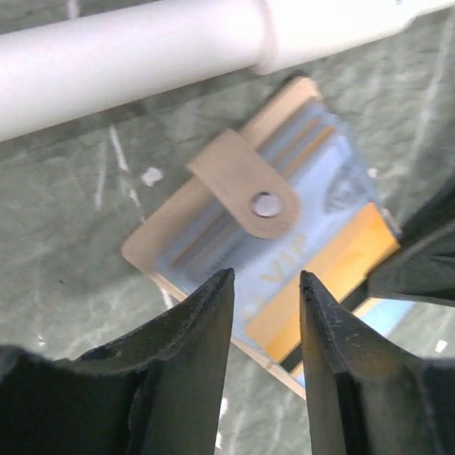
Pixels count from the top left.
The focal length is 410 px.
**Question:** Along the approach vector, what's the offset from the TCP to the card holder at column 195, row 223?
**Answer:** The along-axis distance from the fingertips to the card holder at column 195, row 223 works out to 27 millimeters.

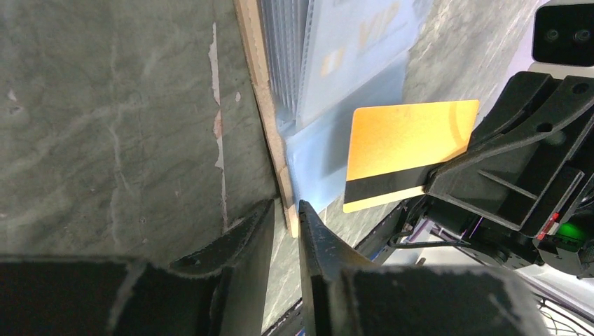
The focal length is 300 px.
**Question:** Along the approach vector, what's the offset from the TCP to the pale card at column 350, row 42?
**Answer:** The along-axis distance from the fingertips to the pale card at column 350, row 42 works out to 18 millimeters.

